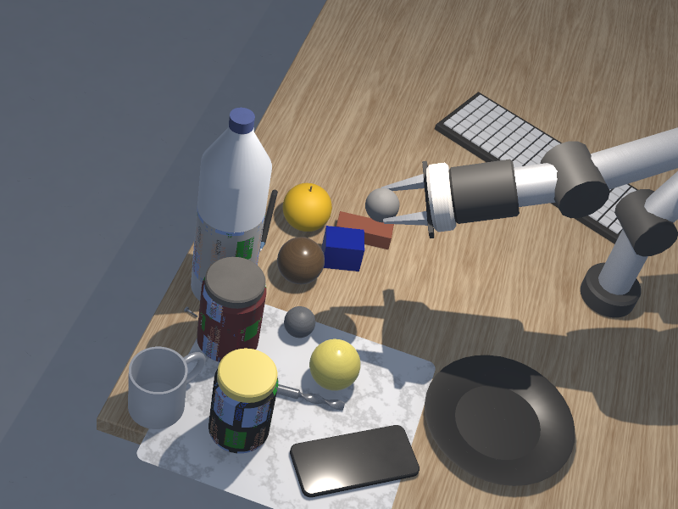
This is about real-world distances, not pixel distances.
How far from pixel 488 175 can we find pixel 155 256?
1.461 meters

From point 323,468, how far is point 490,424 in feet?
0.781

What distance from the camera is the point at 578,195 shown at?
4.163 feet

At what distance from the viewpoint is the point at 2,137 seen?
9.156ft

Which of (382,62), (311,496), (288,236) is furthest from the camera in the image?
(382,62)

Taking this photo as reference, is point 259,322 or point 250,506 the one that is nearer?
point 259,322

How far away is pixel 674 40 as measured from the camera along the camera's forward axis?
2.090 meters

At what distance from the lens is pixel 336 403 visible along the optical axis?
1385 millimetres

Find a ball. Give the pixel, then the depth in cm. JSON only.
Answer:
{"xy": [381, 204], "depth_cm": 131.3}

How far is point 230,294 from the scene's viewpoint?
1.323 m

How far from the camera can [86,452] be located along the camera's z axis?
7.276 feet

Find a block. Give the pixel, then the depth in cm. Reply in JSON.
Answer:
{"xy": [370, 227], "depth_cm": 158.3}

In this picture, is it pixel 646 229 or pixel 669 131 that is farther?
pixel 646 229

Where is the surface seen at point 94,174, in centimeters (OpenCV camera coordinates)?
(-62.7, -20.6, 275.4)

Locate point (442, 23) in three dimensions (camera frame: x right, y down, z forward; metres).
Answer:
(0.194, -0.432, 2.007)

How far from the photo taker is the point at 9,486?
2.141m

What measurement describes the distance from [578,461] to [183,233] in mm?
1485

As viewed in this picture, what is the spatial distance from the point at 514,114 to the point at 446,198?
1.985ft

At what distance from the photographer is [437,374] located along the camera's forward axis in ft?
4.708
